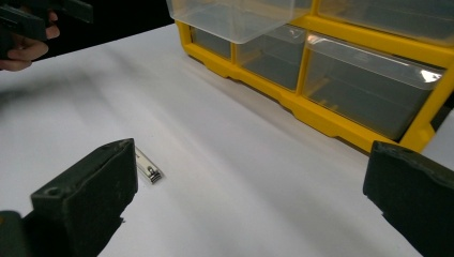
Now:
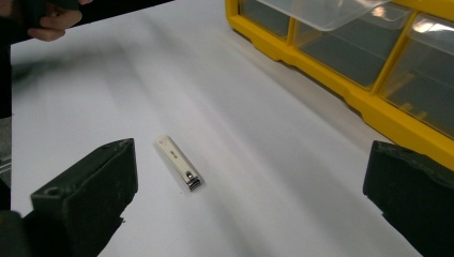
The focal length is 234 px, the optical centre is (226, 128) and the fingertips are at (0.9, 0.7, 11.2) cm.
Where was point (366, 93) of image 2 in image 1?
[293, 94]
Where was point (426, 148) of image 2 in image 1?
[344, 133]
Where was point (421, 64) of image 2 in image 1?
[332, 71]
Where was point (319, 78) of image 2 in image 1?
[259, 88]
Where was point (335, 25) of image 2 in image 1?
[247, 39]
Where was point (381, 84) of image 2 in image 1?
[302, 86]
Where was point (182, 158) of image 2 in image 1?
[143, 157]
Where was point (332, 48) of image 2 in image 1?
[265, 63]
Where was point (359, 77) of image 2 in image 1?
[288, 83]
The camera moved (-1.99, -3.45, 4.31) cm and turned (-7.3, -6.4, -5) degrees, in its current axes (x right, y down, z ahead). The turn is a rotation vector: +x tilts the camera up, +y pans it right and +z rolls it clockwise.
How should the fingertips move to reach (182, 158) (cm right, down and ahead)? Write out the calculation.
In image 1: (143, 157)
Lens distortion: small
With the camera's turn undone = (143, 157) rotated by (7.3, 6.4, 5) degrees = (171, 121)
Parallax in y = 121 - 158 = -37 px
Pixels from centre = 121 - 128 = -7 px
Depth = (focal length × move down - pixels from centre × move ahead) / parallax = (234 × (-3.45) - (-7) × 4.31) / (-37) = (-807.3 - (-30.17)) / (-37) = -777.13 / (-37) = 21.0 cm
Right of the camera = (x - centre x) × depth / focal length = (182 - 226) × 21.0 / 234 = -3.9 cm
Down from the camera = (y - centre y) × depth / focal length = (158 - 128) × 21.0 / 234 = 2.7 cm
From the fingertips = (right, down, depth) - fingertips = (-3.9, 2.7, 21.0) - (0.9, 0.7, 11.2) = (-4.8, 2.0, 9.8) cm
Between the fingers? no
